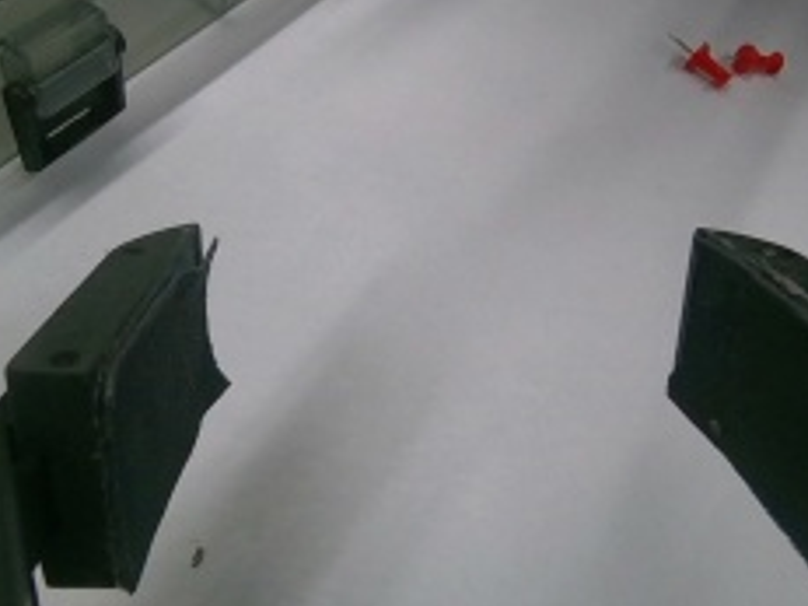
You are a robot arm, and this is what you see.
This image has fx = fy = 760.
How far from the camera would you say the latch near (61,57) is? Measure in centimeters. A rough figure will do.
15 cm

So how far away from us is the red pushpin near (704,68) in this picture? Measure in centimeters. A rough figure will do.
23 cm

